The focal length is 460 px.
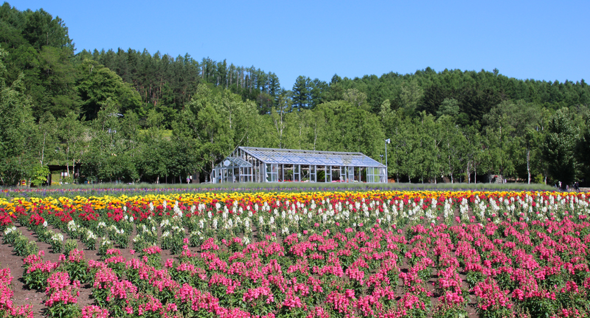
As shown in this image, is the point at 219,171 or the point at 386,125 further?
the point at 386,125

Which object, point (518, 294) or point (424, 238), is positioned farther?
point (424, 238)

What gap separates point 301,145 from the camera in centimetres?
5753

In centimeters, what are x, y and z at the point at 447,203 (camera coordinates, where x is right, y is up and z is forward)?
(519, -153, 1563)

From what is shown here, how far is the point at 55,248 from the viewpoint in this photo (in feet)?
32.8

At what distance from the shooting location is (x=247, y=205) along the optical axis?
1609 centimetres

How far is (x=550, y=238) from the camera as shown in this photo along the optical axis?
10688 millimetres

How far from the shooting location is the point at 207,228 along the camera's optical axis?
41.0 ft

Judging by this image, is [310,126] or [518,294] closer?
[518,294]

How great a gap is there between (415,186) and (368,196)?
12.5 meters

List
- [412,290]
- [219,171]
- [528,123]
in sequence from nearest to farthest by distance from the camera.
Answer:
[412,290] < [219,171] < [528,123]

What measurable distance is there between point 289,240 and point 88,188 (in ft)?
61.5

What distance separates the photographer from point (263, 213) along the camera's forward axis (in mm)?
14969

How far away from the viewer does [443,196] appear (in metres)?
18.9

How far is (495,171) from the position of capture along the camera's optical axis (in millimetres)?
59000

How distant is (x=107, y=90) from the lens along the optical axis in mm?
79000

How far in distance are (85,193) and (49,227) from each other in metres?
9.14

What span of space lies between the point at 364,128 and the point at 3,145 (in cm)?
4107

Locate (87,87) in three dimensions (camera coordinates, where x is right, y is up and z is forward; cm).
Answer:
(-3537, 1212, 7850)

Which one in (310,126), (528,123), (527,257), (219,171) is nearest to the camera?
(527,257)

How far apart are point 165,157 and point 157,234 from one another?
1377 inches

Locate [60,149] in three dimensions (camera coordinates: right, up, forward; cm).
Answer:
(-2328, 97, 4578)

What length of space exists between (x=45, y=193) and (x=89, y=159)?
2076 cm
